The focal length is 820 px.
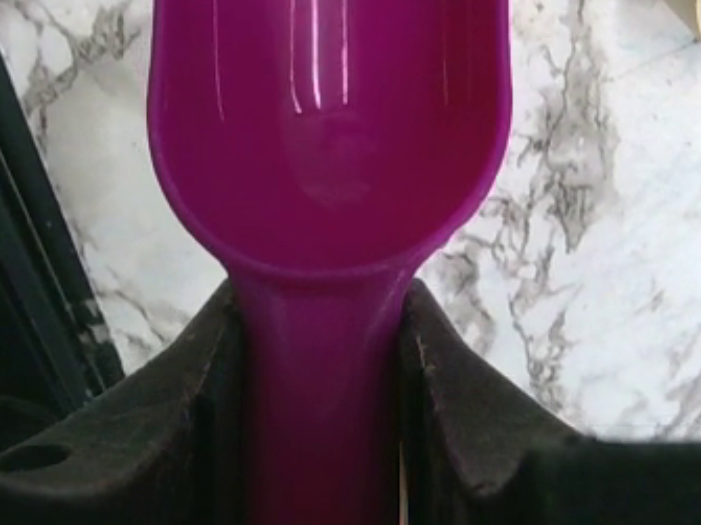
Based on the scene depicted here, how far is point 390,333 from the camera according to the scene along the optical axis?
4.75 inches

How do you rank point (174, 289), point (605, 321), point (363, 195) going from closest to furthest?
point (363, 195)
point (174, 289)
point (605, 321)

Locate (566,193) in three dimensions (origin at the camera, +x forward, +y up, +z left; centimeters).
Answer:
(34.7, 3.0, -9.2)

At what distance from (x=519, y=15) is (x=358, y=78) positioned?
159 millimetres

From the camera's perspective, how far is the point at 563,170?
1.108 ft

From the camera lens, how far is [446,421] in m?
0.08

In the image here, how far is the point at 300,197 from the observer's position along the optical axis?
0.14m

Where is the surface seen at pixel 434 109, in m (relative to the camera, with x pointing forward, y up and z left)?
(0.140, 0.027, -0.015)

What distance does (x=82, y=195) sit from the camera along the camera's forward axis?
1.009 feet

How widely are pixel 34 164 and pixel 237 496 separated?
22.4 centimetres

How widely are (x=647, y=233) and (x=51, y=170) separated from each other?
257mm

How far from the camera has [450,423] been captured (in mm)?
80

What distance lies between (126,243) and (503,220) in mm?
156

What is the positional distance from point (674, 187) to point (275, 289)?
0.934 feet

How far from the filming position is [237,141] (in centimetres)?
14.0

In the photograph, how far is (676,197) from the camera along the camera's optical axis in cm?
36.0

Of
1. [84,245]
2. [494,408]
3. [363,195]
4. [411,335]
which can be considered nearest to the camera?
[494,408]

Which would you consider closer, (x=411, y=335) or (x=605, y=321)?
(x=411, y=335)

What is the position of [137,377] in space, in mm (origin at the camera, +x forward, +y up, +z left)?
(96, -13, 24)

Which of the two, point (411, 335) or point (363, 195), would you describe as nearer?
point (411, 335)

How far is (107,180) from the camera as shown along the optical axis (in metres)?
0.30

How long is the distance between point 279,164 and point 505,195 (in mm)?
217

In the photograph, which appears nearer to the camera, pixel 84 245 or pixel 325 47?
pixel 325 47
